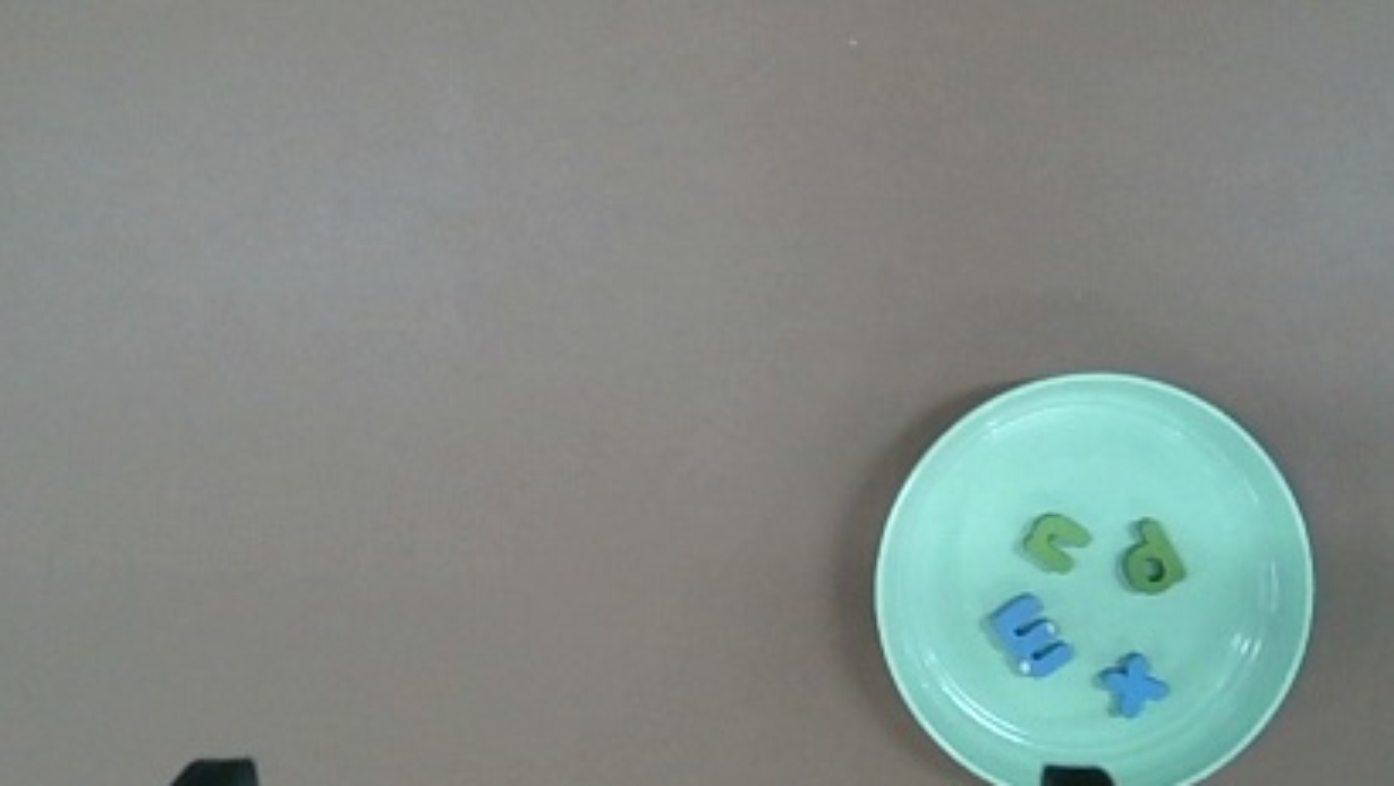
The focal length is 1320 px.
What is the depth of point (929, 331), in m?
0.625
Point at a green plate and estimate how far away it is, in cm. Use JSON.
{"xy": [1103, 447], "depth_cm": 61.8}
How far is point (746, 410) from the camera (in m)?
0.627
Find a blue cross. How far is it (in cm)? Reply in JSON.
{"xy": [1133, 682], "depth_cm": 61.5}
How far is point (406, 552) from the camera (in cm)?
63.1
